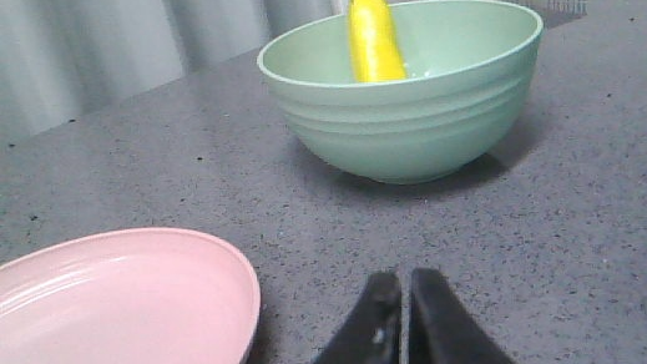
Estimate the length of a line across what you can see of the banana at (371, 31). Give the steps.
Real size ≈ 3.6 cm
Edge pixels: (349, 37), (393, 26)
Size in pixels = √((393 - 349)² + (37 - 26)²) = 45 px
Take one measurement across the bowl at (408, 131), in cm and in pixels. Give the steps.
Real size ≈ 16.2 cm
Edge pixels: (285, 117), (534, 68)
Size in pixels = √((534 - 285)² + (117 - 68)²) = 254 px
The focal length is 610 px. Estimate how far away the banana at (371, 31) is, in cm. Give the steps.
Depth = focal length × real size / size in pixels = 610 × 3.6 / 45 = 48.8 cm
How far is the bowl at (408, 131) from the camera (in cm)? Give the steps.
Depth = focal length × real size / size in pixels = 610 × 16.2 / 254 = 38.9 cm
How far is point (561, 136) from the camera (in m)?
0.479
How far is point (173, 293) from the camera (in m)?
0.341
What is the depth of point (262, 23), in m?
0.830
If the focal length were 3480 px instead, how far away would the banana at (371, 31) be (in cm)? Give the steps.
Depth = focal length × real size / size in pixels = 3480 × 3.6 / 45 = 278.4 cm
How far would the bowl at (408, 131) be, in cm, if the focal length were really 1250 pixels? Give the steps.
Depth = focal length × real size / size in pixels = 1250 × 16.2 / 254 = 79.7 cm
